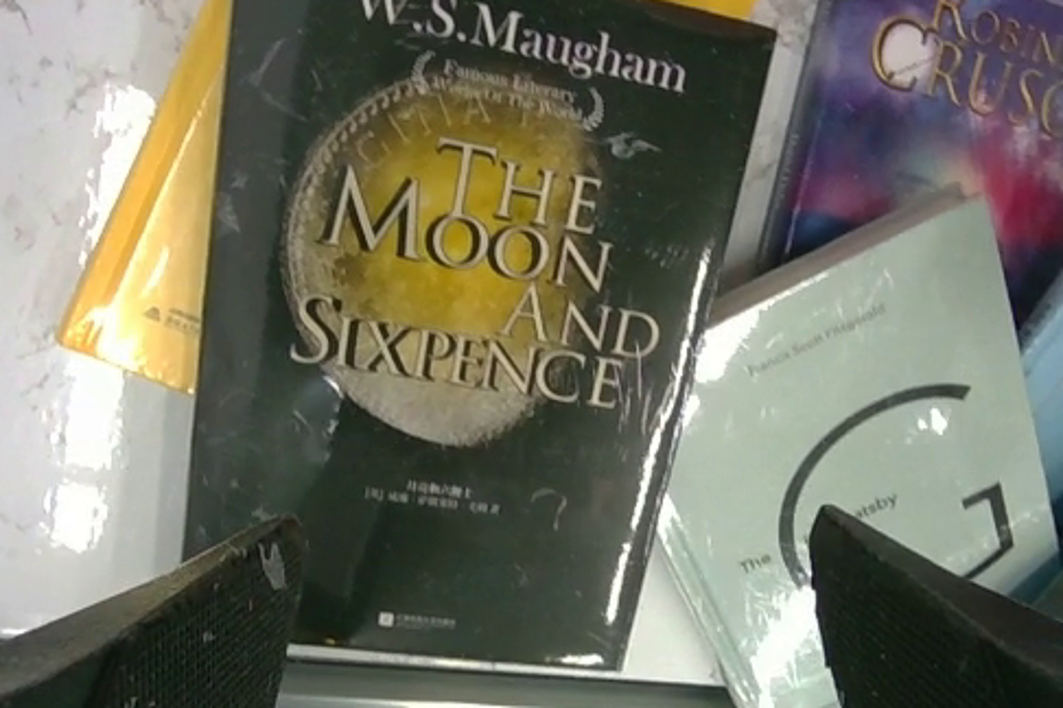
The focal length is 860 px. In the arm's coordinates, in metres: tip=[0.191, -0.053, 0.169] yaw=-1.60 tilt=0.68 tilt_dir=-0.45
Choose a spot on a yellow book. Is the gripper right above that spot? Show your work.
Yellow book: at (156, 232)
Going straight down, the gripper lands at: (432, 371)
Offset right in the picture ≈ -0.075 m
Offset up in the picture ≈ 0.042 m
Picture right, in the arm's axes = (cos(yaw), sin(yaw)) = (cos(-1.60), sin(-1.60)) = (-0.029, -1.000)
Picture up, in the arm's axes = (-sin(yaw), cos(yaw)) = (1.000, -0.029)
Move = offset right × picture right + offset up × picture up = -0.075 × (-0.029, -1.000) + 0.042 × (1.000, -0.029) = (0.044, 0.074) m
New position = tip + move = (0.191, -0.053) + (0.044, 0.074) = (0.235, 0.021) m
Distance to move = √(0.044² + 0.074²) = 0.086 m
Lined up (within 0.02 m)? 0.086 ≥ 0.02, so no
